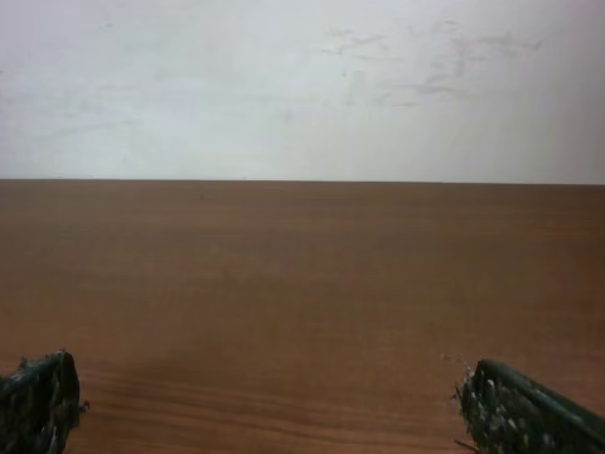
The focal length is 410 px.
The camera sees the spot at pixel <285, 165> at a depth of 63 cm.
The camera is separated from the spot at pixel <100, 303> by 39 cm.
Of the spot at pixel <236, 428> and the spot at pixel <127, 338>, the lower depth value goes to the spot at pixel <236, 428>.
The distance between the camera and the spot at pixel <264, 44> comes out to 55 cm.
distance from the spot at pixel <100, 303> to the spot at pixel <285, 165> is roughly 34 cm
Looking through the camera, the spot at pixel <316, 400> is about 29 cm away.
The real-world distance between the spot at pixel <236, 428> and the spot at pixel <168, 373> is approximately 7 cm.
